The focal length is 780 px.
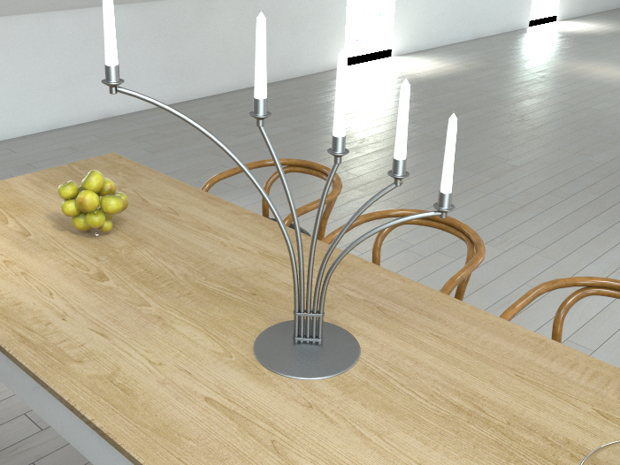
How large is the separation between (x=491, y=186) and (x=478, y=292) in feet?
5.03

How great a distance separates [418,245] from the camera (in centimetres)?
439

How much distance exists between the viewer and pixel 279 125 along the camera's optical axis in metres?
6.39

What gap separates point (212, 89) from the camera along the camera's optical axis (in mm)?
7172

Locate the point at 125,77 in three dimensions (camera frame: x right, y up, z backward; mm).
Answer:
(-1534, 1288, -6429)

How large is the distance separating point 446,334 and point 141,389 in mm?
777

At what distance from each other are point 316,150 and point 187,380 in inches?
163

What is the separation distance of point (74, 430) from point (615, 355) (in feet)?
8.04

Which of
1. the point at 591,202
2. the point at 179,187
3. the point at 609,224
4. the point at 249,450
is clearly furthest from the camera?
the point at 591,202

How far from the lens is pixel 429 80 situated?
8005mm

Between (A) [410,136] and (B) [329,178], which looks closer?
(B) [329,178]

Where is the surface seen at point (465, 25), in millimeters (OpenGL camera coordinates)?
(1997, 2660, -9942)

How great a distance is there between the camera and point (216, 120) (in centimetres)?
645

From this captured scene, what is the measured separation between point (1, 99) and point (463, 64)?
5.09 metres

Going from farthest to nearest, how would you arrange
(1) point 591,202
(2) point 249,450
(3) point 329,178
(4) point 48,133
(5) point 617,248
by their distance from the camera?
(4) point 48,133
(1) point 591,202
(5) point 617,248
(3) point 329,178
(2) point 249,450

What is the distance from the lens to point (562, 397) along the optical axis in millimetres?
1811

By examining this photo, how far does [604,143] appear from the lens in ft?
20.4

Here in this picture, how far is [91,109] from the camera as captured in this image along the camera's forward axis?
20.6ft

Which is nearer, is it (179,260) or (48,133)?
(179,260)

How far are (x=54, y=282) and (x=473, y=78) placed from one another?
21.8 feet

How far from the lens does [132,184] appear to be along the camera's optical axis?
2.92 meters

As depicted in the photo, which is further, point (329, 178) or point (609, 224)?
point (609, 224)

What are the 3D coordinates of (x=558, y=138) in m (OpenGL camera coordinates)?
(2.00, 0.76, -6.30)
